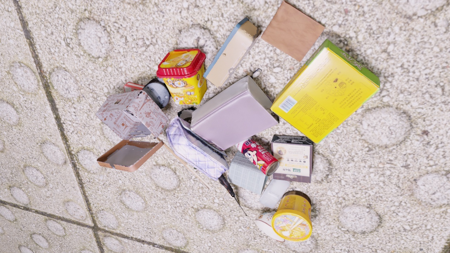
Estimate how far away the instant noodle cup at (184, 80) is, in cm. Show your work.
Edge pixels: (182, 49), (182, 104)
Actual span ≈ 14.9 cm
Span in the image = 104 - 49 = 55 px
Focal length ≈ 320 px
Distance from the camera = focal length · actual span / span in the image = 320 · 14.9 / 55 = 86.7 cm
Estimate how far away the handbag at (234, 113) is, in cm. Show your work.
Edge pixels: (202, 138), (267, 95)
Actual span ≈ 20.8 cm
Span in the image = √((267 - 202)² + (138 - 95)²) = 78 px
Distance from the camera = focal length · actual span / span in the image = 320 · 20.8 / 78 = 85.3 cm
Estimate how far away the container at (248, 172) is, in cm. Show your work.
Edge pixels: (229, 165), (266, 181)
Actual span ≈ 12.1 cm
Span in the image = √((266 - 229)² + (181 - 165)²) = 40 px
Distance from the camera = focal length · actual span / span in the image = 320 · 12.1 / 40 = 96.8 cm
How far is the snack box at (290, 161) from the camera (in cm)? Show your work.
Edge pixels: (292, 135), (292, 181)
Actual span ≈ 13.0 cm
Span in the image = 181 - 135 = 46 px
Distance from the camera = focal length · actual span / span in the image = 320 · 13.0 / 46 = 90.4 cm
